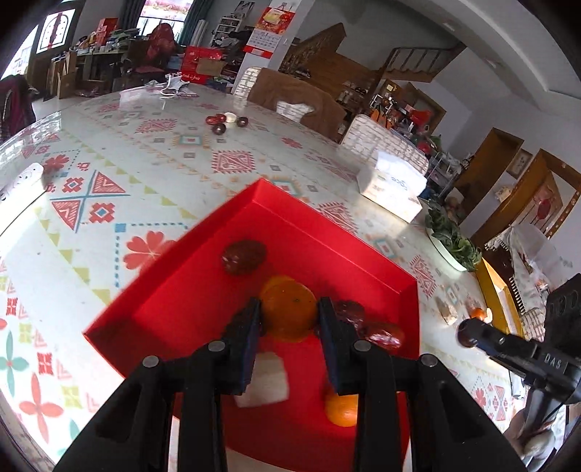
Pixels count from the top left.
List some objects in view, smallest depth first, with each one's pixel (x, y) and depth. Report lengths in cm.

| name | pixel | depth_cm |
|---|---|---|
| white block | [268, 384] | 11.2 |
| red tray | [184, 301] | 15.3 |
| green leafy vegetable | [468, 256] | 39.6 |
| white tissue pack | [393, 183] | 40.5 |
| white block | [376, 186] | 40.6 |
| white plate | [438, 244] | 43.4 |
| brown cloth | [271, 87] | 74.4 |
| white wicker chair | [295, 113] | 78.5 |
| white wicker chair | [364, 135] | 80.6 |

